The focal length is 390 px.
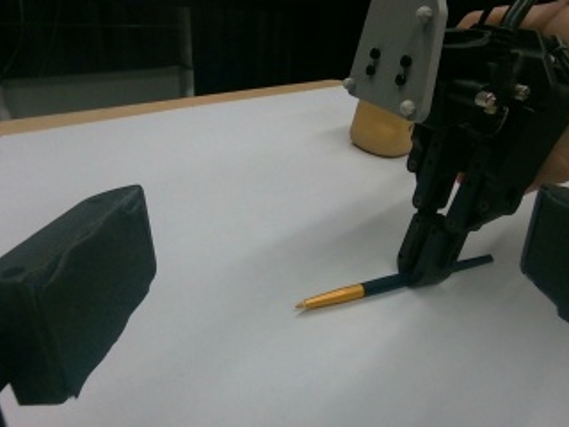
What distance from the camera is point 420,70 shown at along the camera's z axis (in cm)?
15.3

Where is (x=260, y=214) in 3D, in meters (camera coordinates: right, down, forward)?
(-0.017, 0.001, 0.287)

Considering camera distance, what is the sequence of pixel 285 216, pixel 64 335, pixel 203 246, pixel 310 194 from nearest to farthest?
pixel 64 335, pixel 203 246, pixel 285 216, pixel 310 194

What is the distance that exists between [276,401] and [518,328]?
0.464 feet

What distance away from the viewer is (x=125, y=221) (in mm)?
80

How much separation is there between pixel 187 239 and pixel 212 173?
96 mm

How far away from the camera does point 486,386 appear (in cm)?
17.4

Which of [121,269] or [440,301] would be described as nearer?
[121,269]

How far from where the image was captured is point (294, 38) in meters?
1.723

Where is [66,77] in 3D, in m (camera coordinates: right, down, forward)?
(-0.854, -0.536, 1.573)

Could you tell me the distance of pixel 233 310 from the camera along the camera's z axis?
0.205 metres

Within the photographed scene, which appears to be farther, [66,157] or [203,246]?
[66,157]

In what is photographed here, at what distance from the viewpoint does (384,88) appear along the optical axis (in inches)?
6.78

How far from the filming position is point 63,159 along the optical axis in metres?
0.335

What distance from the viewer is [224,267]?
0.767 ft

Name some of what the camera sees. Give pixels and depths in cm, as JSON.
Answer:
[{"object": "thin pen", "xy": [388, 287], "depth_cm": 22.1}]

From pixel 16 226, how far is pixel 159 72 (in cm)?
175.5

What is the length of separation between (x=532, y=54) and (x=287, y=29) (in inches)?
68.80
